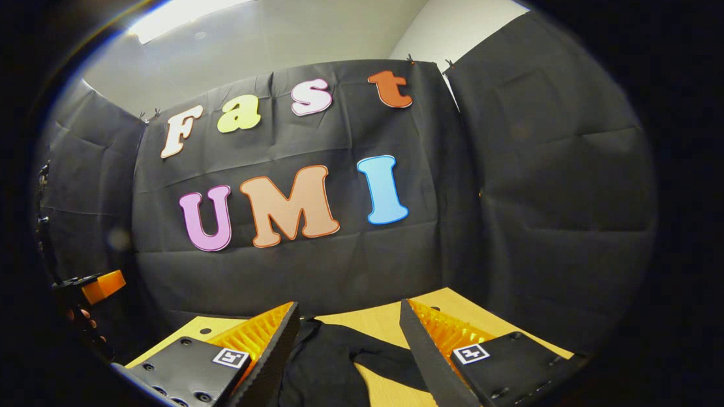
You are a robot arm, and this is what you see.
The surface at (174, 139) sits 0.761 meters from the camera.
Depth comparison of the surface at (333, 261) and the surface at (426, 128): the farther is the surface at (426, 128).
In this photo, of the surface at (300, 303) and the surface at (441, 201), the one closer to the camera is the surface at (300, 303).
Measured from the camera, the surface at (428, 218) is 0.862 meters away.
The distance from the camera to the surface at (471, 269) is 0.860 meters.
